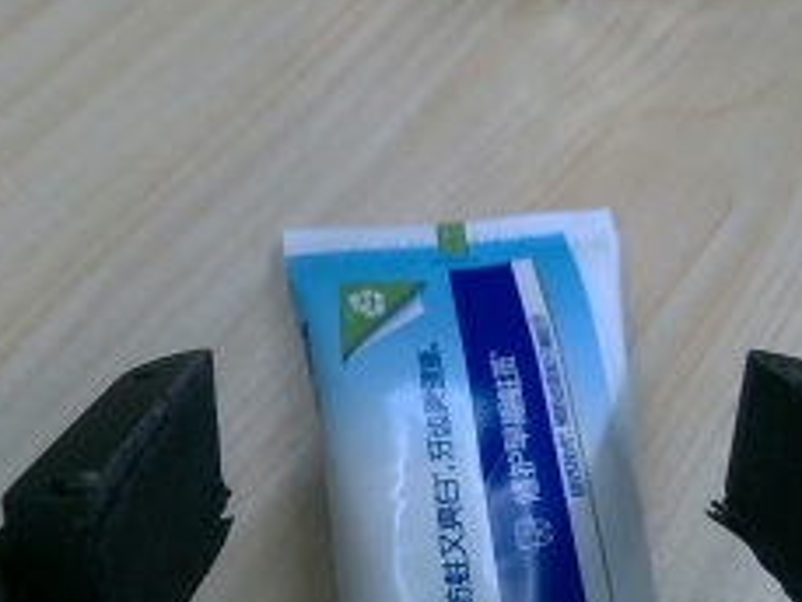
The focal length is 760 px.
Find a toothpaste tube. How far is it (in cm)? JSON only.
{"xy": [464, 337], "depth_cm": 11.9}
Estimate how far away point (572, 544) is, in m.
0.10
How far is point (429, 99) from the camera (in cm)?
15.2
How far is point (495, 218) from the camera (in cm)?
14.3
